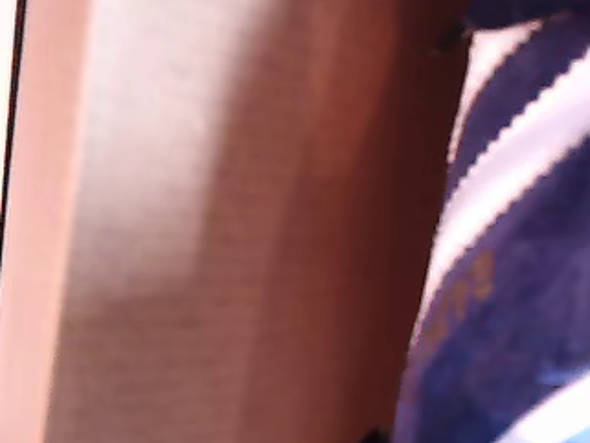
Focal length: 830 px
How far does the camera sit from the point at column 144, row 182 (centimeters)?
12.2 cm.

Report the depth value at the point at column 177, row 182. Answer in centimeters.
12.6 cm.

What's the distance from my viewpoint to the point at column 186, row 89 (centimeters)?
12.1 cm.

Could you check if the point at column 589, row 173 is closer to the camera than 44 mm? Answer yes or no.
No.

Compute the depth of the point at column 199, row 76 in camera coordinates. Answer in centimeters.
12.2 cm.

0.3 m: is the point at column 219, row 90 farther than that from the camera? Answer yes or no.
No.

